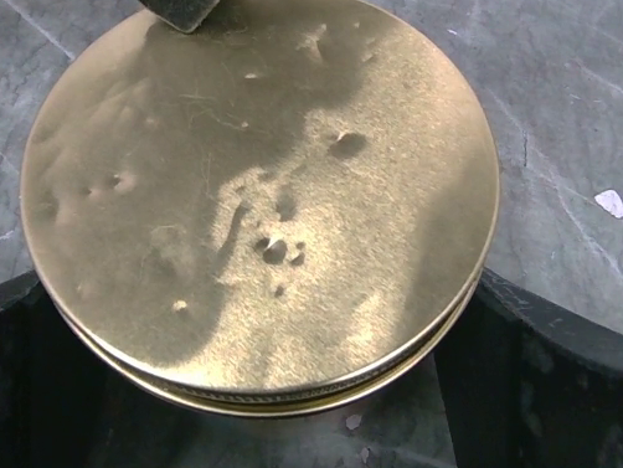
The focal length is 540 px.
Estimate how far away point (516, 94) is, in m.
0.192
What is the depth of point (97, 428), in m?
0.130
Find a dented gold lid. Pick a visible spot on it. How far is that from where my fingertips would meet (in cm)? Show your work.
Where the fingertips would meet: pixel (276, 244), depth ≈ 14.9 cm
Dented gold lid: pixel (258, 190), depth ≈ 8.7 cm
Ahead = object depth − fingertip depth = 8.7 − 14.9 = -6.2 cm
Right of the fingertips ≈ 0.0 cm
Down from the fingertips ≈ -1.6 cm
Total distance = √(ahead² + right² + down²) = √((-6.2)² + 0.0² + (-1.6)²) = 6.4 cm
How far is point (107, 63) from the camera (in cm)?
9.9
